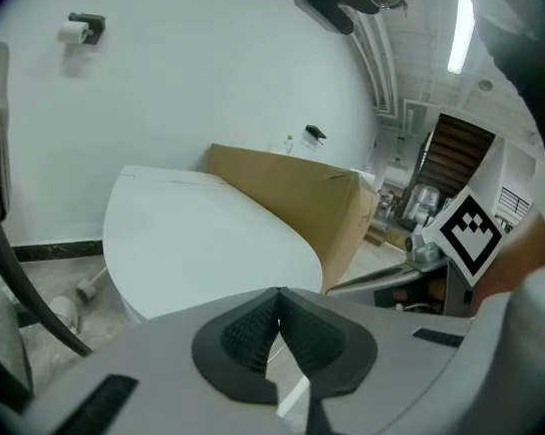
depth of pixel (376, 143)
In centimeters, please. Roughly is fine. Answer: 331 cm
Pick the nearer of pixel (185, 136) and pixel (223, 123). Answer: pixel (185, 136)
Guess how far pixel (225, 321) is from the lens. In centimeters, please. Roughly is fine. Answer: 7 cm
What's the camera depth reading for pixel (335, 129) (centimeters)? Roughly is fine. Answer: 166 cm
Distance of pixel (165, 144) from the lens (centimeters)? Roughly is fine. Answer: 62 cm
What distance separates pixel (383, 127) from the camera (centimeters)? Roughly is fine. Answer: 304 cm
